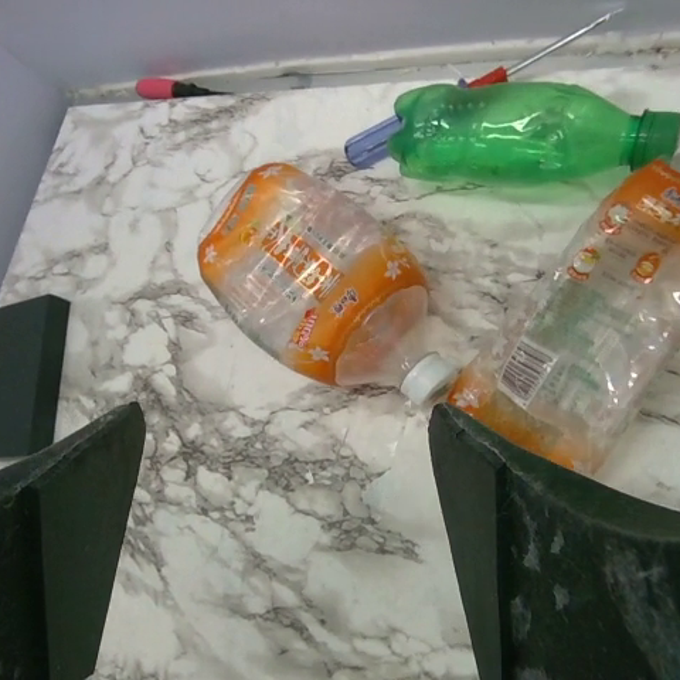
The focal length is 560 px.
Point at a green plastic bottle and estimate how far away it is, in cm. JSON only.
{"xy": [507, 133], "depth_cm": 31.9}
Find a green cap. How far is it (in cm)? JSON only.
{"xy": [659, 126], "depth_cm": 28.4}
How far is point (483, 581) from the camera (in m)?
0.104
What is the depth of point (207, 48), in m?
0.530
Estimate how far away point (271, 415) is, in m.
0.410
